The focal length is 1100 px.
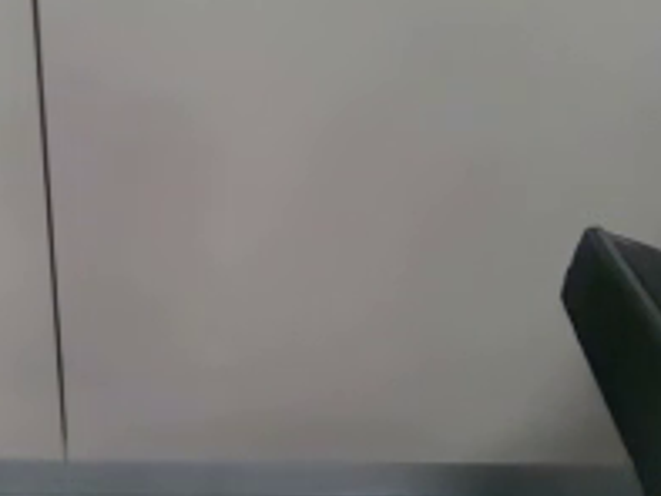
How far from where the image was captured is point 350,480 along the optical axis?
36.45 inches

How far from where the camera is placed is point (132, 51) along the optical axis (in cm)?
58.2

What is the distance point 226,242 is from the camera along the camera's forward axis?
67.9 cm

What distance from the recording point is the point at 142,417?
0.776 meters

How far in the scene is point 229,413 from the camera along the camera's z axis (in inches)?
30.88

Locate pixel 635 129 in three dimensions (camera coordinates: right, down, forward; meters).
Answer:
(0.165, -0.065, 0.663)

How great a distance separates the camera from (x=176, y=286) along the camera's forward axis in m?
0.696

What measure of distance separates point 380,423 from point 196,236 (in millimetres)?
227

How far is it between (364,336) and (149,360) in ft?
0.473

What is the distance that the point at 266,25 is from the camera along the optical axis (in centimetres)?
58.5

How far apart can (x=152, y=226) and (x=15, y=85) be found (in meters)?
0.127

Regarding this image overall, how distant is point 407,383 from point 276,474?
0.187 metres

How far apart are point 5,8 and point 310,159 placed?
0.194 m

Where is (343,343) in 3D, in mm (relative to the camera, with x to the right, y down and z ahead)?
(7, 65, 750)

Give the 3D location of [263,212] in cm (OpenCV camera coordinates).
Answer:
(-4.2, -2.0, 66.7)

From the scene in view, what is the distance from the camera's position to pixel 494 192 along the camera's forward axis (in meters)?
0.681

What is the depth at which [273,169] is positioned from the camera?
2.123 ft
